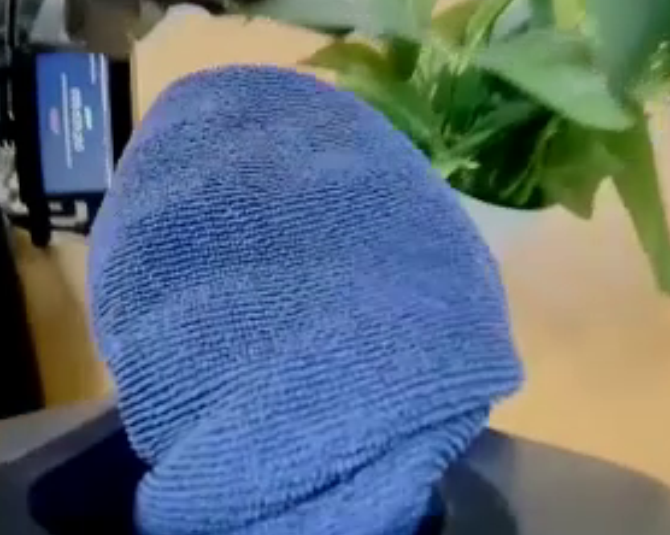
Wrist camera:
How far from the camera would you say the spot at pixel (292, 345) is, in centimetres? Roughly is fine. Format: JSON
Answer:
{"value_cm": 7}
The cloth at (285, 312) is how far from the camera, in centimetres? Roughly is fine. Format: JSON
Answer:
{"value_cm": 7}
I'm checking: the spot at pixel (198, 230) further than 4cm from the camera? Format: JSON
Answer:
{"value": true}
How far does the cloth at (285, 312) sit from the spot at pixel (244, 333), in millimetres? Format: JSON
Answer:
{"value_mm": 9}
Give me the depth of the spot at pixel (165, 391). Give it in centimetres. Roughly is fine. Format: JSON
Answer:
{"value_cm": 7}
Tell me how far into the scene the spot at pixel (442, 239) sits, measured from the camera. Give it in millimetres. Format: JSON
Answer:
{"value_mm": 88}
